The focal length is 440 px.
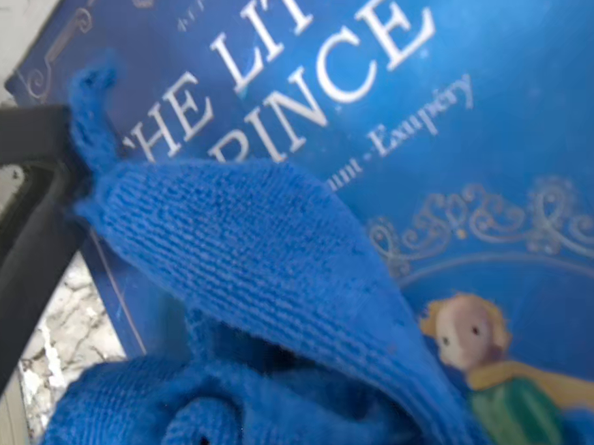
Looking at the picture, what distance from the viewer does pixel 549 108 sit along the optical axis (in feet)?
0.28

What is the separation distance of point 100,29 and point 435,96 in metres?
0.09

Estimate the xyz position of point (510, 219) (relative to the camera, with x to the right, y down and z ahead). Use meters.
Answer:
(0.041, 0.000, 0.090)

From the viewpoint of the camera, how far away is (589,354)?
0.09m

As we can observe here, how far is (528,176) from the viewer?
0.09 meters

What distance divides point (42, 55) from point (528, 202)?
0.14 meters

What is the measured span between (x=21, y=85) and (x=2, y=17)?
0.02 meters

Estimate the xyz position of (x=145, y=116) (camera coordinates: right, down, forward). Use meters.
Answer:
(-0.042, -0.027, 0.119)

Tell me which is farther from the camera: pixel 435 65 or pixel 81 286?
pixel 81 286

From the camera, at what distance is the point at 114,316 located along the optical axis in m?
0.12

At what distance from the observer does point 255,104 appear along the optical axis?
107 millimetres

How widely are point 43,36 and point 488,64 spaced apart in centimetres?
12.6

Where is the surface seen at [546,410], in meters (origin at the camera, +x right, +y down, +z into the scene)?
(0.047, 0.034, 0.087)

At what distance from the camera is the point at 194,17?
0.11 meters

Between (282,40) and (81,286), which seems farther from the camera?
(81,286)

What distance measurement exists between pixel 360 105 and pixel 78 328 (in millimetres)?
104

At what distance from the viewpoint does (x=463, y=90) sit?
0.299 feet

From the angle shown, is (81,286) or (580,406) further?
(81,286)

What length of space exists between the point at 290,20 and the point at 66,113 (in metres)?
0.06

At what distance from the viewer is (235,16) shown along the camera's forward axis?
108 mm

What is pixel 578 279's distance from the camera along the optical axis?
0.09 m
